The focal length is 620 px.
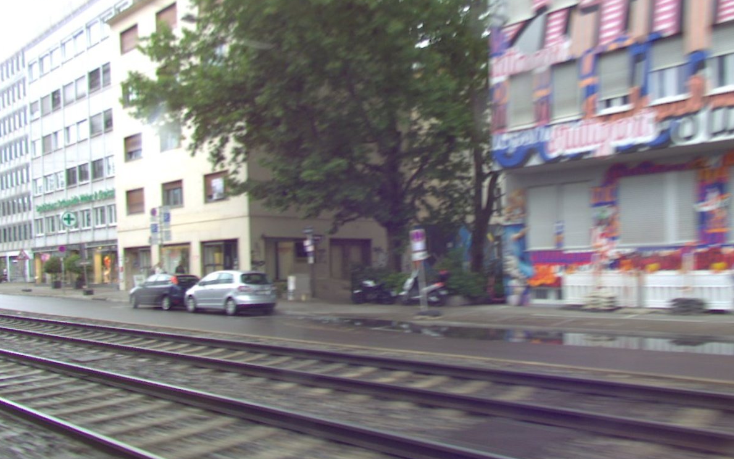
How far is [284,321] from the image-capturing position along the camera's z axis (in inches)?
840

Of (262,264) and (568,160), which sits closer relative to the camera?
(568,160)

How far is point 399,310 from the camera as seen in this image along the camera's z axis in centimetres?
2275

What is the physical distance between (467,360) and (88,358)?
7.16 meters

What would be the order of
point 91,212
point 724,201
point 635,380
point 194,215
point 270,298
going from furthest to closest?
point 91,212 → point 194,215 → point 270,298 → point 724,201 → point 635,380

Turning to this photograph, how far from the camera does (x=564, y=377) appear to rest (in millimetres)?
7808

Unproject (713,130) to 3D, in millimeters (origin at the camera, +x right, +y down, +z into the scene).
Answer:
(8662, -2395, 15270)

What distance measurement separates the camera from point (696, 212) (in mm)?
16615

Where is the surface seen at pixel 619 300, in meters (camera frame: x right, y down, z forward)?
(7.20, 1.98, 17.21)

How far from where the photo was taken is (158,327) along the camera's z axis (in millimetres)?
19355

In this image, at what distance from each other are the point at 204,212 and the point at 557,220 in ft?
65.4

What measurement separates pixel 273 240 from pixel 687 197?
65.5 feet

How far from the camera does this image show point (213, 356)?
1161 cm

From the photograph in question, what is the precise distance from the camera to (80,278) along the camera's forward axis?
147ft

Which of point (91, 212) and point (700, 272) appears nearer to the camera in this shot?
point (700, 272)

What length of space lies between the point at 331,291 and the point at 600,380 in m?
18.5

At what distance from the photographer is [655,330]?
13.7 meters

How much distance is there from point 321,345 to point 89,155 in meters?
39.1

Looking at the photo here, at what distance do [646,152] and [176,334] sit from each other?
1302cm

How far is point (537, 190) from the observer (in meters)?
19.9

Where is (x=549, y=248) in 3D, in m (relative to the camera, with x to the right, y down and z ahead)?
(5.88, 0.59, 19.58)

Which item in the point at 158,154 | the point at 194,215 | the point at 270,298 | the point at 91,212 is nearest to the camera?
the point at 270,298
